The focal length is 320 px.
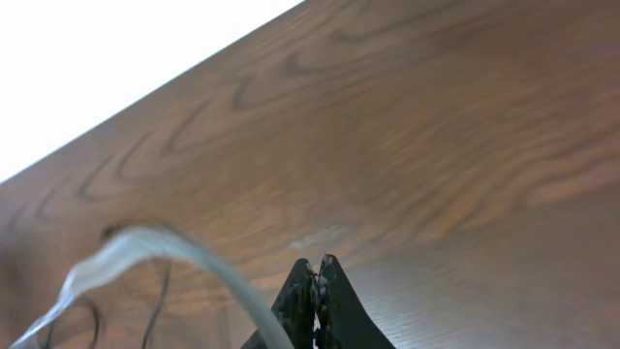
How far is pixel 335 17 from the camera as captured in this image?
1.372ft

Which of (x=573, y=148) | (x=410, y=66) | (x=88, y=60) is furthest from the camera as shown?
(x=88, y=60)

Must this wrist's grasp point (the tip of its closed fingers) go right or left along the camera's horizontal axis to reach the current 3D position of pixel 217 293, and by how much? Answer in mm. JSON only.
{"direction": "left", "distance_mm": 125}

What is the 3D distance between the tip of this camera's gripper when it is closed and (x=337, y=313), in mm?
33

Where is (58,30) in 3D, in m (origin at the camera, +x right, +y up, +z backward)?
(-0.284, 0.163, -0.356)

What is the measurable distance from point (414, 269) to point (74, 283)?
55.3 cm

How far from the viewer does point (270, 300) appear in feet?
1.346

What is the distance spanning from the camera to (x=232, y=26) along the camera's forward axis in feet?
1.440

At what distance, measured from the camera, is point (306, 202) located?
40.7 centimetres

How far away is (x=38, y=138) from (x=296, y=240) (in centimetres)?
48.1

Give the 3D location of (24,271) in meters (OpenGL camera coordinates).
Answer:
(-0.520, -0.182, -0.574)

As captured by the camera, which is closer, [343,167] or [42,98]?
[343,167]

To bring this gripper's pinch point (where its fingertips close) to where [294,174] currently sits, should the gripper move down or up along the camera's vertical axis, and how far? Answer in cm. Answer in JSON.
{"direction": "up", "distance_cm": 3.2}

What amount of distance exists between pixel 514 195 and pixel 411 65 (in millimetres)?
187

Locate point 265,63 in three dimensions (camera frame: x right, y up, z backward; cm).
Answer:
(-5.8, 15.6, -44.7)

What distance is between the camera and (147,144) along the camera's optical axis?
50.5cm

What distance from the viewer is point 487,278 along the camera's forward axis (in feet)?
1.088

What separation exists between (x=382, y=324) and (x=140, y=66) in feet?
1.549

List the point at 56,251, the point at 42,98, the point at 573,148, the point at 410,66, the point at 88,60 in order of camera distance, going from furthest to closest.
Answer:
the point at 56,251, the point at 42,98, the point at 88,60, the point at 410,66, the point at 573,148

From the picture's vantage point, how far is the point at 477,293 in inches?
13.13

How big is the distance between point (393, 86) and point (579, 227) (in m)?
0.241

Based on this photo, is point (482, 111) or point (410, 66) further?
point (410, 66)

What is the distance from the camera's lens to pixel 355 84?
1.314ft

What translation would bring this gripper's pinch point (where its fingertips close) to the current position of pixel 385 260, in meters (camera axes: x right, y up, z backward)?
(0.092, -0.067, -0.273)

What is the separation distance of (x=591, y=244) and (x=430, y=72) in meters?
0.241

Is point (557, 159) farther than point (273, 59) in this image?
No

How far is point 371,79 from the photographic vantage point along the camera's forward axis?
1.293 feet
